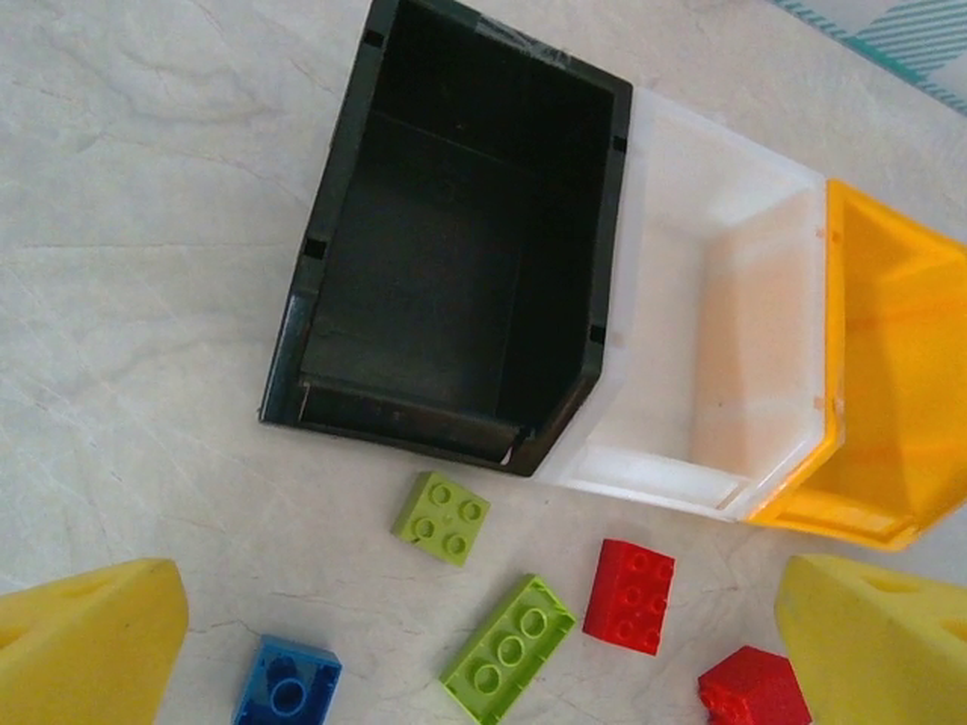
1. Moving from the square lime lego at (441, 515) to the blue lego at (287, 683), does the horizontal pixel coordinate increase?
no
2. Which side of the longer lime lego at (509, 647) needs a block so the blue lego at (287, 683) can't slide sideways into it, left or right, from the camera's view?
left
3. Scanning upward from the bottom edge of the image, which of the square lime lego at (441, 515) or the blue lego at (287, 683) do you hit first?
the blue lego
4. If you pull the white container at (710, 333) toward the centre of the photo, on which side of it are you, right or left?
left
